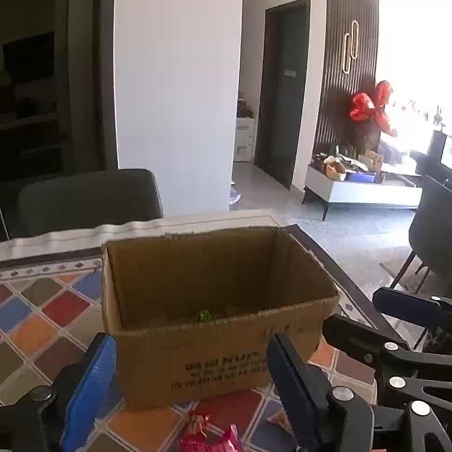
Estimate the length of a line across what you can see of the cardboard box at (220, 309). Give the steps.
Real span ≈ 19.9 cm
Edges: (211, 232), (231, 391)
Span in pixels = √((231 - 211)² + (391 - 232)²) = 160 px
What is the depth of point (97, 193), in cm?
67.1
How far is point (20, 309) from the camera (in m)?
0.436
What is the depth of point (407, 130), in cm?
226.9
